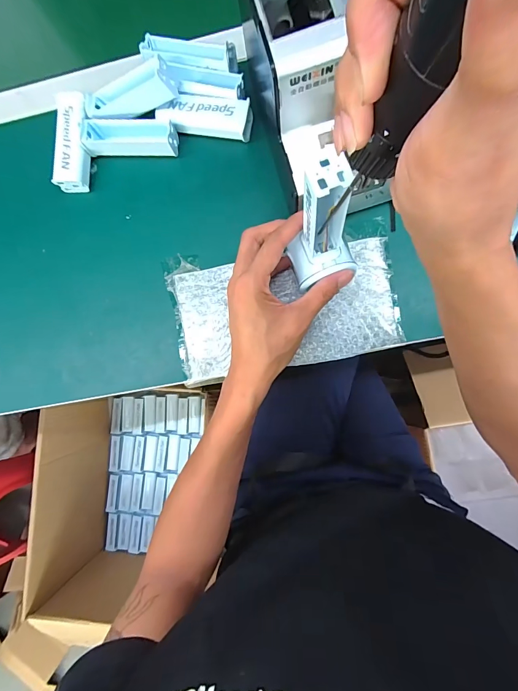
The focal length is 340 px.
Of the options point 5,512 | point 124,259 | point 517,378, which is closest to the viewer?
point 517,378

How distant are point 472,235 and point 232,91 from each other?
0.329 meters

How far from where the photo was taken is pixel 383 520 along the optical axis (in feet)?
1.131

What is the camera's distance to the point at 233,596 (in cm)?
28.3

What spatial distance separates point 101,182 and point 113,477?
2.770 ft

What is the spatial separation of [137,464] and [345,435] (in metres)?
0.703

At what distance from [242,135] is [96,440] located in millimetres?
846

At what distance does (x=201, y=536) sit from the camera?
0.342m

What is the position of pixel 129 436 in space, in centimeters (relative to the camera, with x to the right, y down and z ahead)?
(-37.0, 25.9, 97.8)

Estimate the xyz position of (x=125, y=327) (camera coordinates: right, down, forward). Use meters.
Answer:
(-0.150, -0.020, 0.383)

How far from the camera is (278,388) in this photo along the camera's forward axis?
1.520ft

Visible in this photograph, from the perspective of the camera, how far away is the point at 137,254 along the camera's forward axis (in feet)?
1.266

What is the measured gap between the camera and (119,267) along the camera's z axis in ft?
1.263

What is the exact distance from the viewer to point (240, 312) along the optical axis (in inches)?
11.81

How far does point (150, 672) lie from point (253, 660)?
2.88 inches

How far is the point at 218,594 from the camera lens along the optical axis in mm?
292

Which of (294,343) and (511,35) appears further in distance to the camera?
(294,343)

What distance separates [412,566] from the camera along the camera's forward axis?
0.889ft

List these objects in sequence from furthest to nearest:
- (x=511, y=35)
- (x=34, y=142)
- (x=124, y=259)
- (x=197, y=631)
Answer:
(x=34, y=142) > (x=124, y=259) > (x=197, y=631) > (x=511, y=35)

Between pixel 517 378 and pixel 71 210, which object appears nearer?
pixel 517 378

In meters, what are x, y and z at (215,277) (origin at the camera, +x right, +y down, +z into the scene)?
(-0.048, -0.074, 0.374)

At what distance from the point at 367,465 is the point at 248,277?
1.088 feet

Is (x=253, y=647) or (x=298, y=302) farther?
(x=298, y=302)
